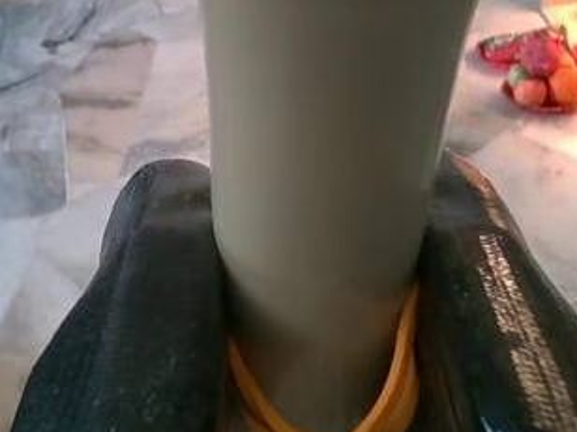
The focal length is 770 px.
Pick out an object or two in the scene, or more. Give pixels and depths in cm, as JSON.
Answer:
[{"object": "broom handle", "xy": [325, 75], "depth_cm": 5.9}]

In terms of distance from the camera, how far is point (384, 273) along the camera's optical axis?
7.1 centimetres

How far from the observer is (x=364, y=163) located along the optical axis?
6.3 cm

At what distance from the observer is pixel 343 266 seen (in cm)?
6.8

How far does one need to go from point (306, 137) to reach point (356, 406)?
3.3 cm

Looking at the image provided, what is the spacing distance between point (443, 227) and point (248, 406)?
0.085 ft

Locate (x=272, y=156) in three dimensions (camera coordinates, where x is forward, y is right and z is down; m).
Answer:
(0.063, -0.001, -0.005)

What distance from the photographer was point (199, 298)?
6.5 cm

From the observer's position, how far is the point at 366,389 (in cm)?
8.0

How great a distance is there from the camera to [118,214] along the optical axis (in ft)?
0.270

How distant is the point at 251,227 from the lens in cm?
6.8

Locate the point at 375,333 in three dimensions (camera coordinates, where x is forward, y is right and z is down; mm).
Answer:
(75, 8, 11)

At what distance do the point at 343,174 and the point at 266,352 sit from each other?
22mm

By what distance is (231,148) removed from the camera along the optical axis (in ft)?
0.213
